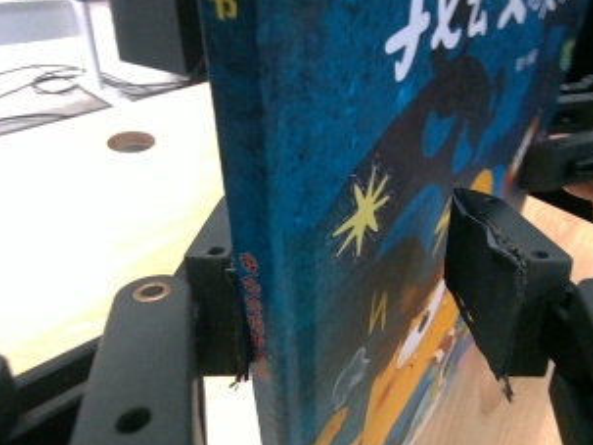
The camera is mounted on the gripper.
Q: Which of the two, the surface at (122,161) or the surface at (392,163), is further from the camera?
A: the surface at (122,161)
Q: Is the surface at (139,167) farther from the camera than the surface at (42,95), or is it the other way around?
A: the surface at (42,95)
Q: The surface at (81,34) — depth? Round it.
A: 182 cm
